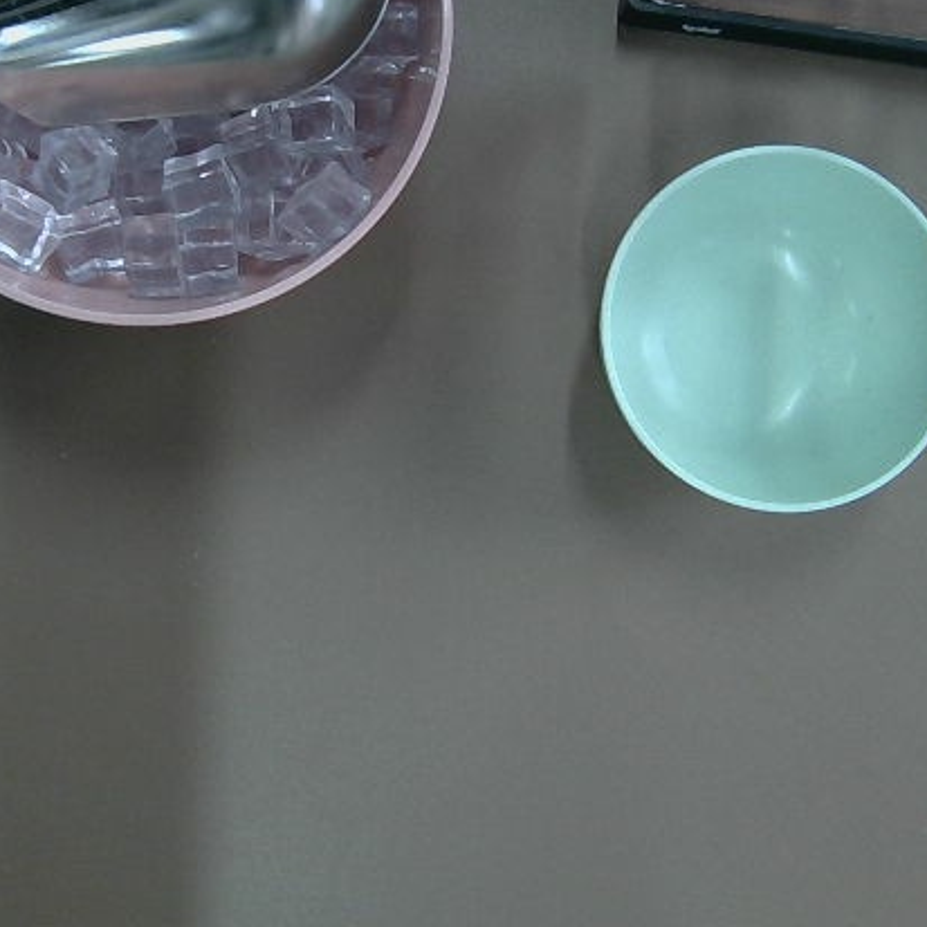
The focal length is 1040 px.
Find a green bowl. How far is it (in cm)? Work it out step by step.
Position in the image: (784, 322)
Opposite edges: (782, 147), (782, 510)
Size in pixels = 510 - 147 = 363 px
True size: about 13.6 cm
Depth = focal length * true size / size in pixels = 1040 * 13.6 / 363 = 39.0 cm
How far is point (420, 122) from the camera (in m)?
0.344
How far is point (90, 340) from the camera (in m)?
0.423
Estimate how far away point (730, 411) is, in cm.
42.8
